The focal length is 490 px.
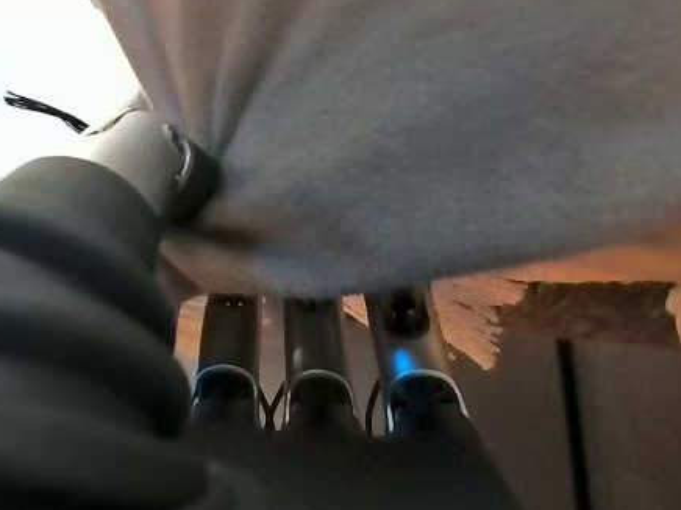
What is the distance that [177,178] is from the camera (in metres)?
0.09

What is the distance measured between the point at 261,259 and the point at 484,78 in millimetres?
50

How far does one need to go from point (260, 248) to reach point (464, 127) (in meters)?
0.04

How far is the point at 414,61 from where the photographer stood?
0.266ft

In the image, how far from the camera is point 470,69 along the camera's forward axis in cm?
8.0

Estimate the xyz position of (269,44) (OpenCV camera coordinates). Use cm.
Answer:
(-1.3, -4.0, 8.7)

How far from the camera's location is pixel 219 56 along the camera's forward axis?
90 millimetres

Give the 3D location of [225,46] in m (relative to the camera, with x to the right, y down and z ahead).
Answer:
(-0.022, -0.041, 0.089)

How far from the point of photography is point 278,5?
0.09 m

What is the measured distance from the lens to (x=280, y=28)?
8.6 centimetres

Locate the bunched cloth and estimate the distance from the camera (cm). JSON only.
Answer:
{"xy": [492, 46], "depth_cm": 7.9}

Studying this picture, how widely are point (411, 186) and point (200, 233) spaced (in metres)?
0.04

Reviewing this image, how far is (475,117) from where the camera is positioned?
0.08 meters

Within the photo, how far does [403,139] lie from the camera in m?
0.08
